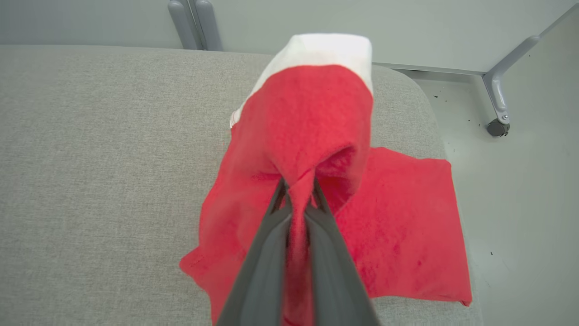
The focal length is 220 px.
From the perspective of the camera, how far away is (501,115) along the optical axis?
702 millimetres

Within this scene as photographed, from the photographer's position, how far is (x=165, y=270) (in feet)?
0.64

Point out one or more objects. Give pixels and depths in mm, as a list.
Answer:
- pale floor (520,203): 648 mm
- dark castor (497,127): 709 mm

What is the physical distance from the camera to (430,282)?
19.9cm

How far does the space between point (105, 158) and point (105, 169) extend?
0.040 ft

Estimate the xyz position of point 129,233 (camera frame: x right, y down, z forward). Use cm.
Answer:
(-14.8, 6.6, 20.2)

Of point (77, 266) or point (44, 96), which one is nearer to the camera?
point (77, 266)

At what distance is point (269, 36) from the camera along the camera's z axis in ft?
1.99

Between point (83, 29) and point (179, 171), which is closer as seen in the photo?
point (179, 171)

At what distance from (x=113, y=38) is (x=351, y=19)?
0.63m

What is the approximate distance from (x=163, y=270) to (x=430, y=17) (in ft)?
2.49

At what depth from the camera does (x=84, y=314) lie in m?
0.18

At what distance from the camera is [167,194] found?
218mm

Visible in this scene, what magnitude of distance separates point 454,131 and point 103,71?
2.924ft

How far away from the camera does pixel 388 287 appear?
193mm

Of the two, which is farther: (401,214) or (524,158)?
(524,158)

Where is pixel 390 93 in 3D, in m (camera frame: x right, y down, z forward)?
(0.141, -0.096, 0.314)

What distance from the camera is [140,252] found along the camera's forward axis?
0.649ft
